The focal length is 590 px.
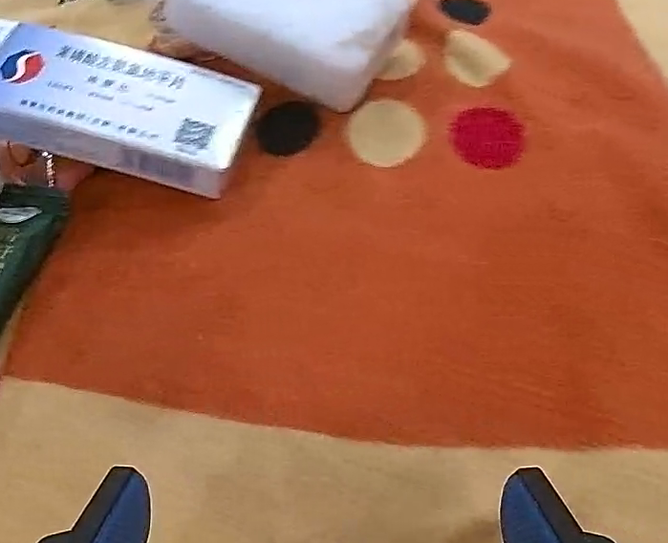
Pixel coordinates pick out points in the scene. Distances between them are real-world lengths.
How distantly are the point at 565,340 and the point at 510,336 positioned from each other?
1.6 centimetres

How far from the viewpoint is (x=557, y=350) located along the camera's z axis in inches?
6.07

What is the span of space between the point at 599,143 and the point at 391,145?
0.078 meters

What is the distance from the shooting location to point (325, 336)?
0.554ft

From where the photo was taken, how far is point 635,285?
16.3cm

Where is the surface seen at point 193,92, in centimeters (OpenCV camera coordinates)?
(-5.2, -6.8, 21.1)

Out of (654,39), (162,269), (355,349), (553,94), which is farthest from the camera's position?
(654,39)

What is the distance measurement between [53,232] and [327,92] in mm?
117

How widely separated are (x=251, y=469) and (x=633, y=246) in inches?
5.27

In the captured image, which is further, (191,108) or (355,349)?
(191,108)

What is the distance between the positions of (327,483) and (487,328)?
0.062m

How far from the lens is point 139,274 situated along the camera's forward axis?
194 millimetres

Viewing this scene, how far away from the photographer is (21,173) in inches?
8.27

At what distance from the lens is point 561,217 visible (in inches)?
7.20

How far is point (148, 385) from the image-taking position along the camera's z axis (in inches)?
6.55

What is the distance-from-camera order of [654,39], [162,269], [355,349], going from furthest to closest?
[654,39]
[162,269]
[355,349]

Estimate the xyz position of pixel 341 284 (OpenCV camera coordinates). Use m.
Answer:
(0.002, 0.004, 0.179)

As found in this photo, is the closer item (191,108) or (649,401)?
(649,401)

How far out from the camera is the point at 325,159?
21.6cm

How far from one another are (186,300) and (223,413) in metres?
0.043

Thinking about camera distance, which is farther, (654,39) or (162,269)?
(654,39)

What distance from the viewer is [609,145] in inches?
7.82

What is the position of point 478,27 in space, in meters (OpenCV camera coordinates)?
(0.069, -0.117, 0.259)
